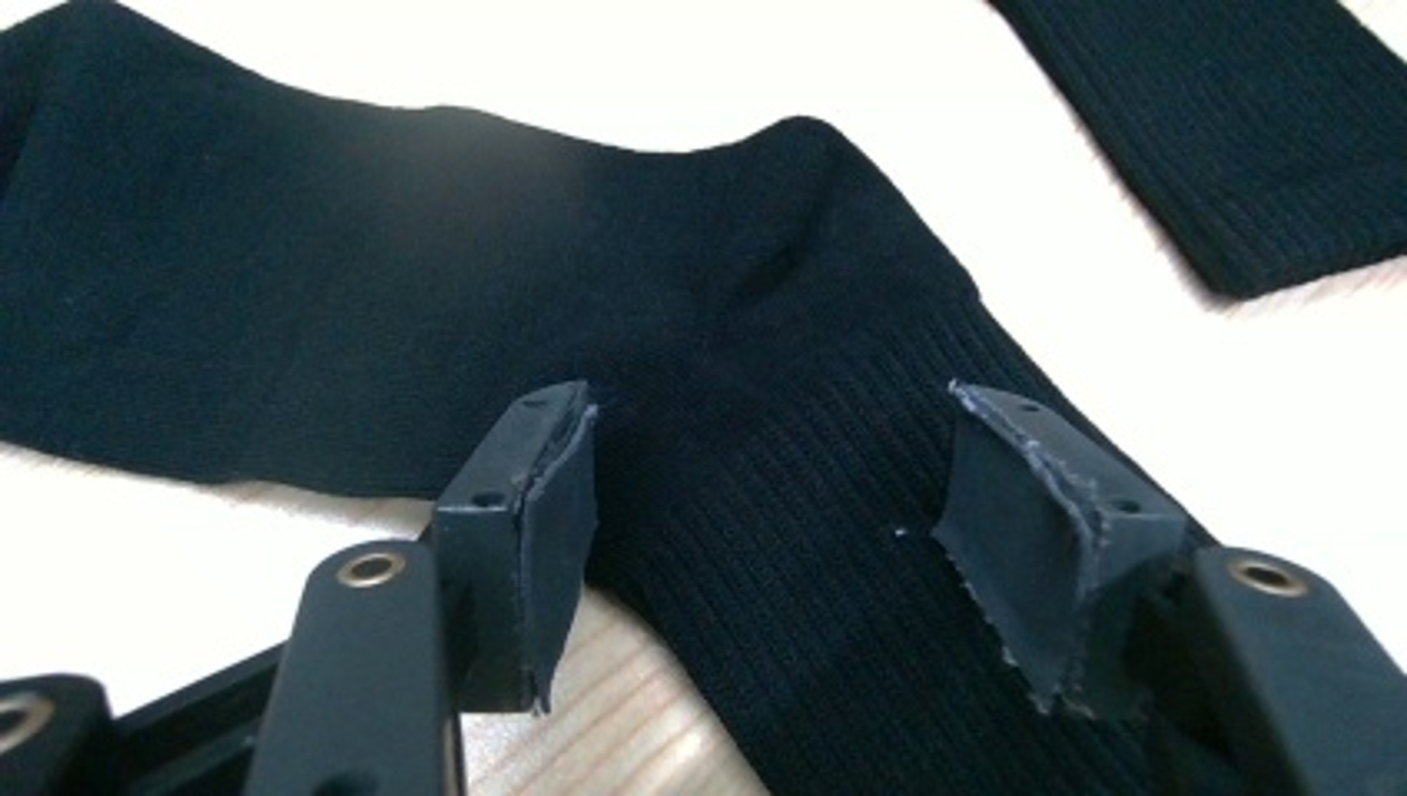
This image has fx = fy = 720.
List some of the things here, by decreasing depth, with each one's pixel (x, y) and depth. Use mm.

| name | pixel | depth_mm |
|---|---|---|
| black sock | [1265, 137] | 144 |
| black sock | [210, 270] | 122 |

